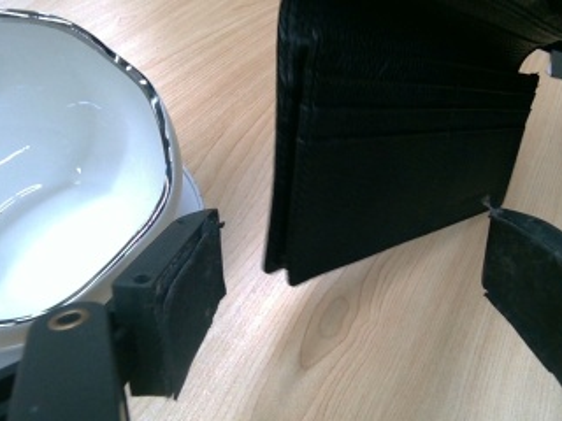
The z-distance from the camera to the spot at pixel (317, 362) is 7.7 inches.
The distance from the camera to the spot at pixel (338, 306) is 8.3 inches.
Relative to the camera, the spot at pixel (476, 325) sits at a depth of 8.2 inches.
